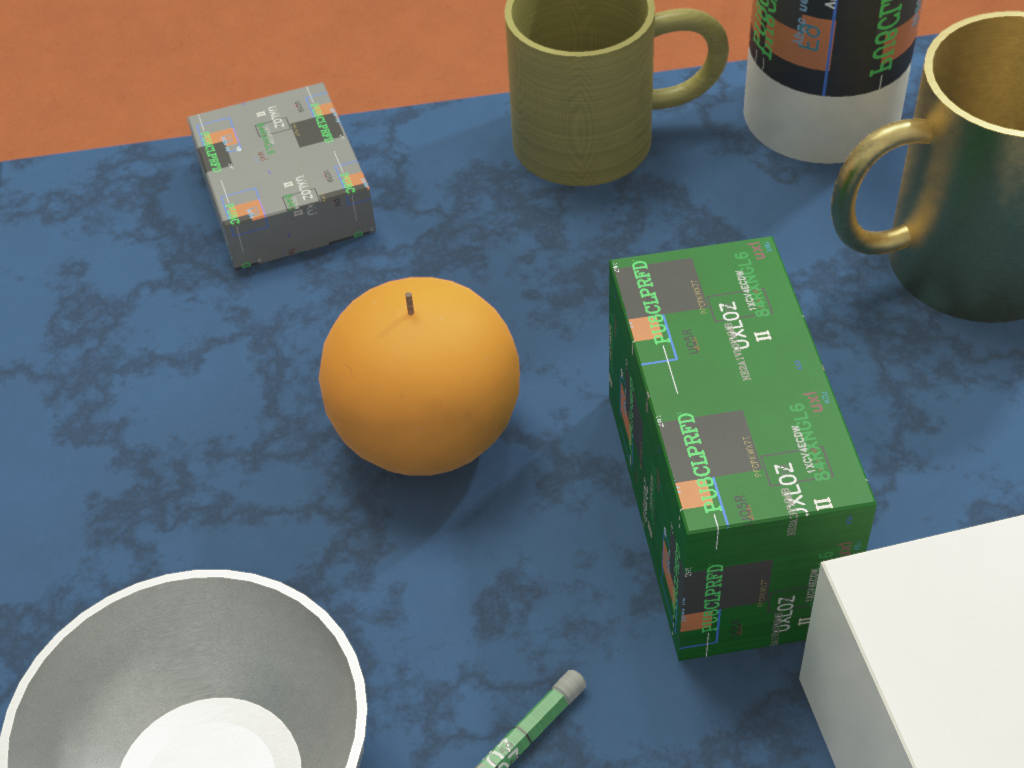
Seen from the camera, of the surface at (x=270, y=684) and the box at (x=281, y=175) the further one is the box at (x=281, y=175).
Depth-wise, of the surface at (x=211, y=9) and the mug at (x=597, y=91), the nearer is the mug at (x=597, y=91).
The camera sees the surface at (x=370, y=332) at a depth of 58.1 cm.
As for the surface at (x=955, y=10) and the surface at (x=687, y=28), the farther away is the surface at (x=955, y=10).
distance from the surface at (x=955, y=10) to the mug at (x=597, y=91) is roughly 138.3 cm
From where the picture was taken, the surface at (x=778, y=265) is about 57.8 cm away.
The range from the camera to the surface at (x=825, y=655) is 51.7 cm.
